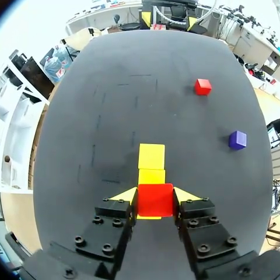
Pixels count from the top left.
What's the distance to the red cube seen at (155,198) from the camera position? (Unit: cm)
The camera is 10.2 centimetres from the red cube seen at (155,198).
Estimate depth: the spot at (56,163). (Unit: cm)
Roughly 25.1 centimetres.
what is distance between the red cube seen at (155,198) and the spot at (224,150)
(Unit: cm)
Around 20.5 centimetres, point to point.
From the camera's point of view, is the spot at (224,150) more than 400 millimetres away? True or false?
False.
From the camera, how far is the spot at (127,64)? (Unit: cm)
Roughly 32.5 centimetres from the viewpoint.
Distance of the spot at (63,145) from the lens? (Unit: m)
0.264 metres.
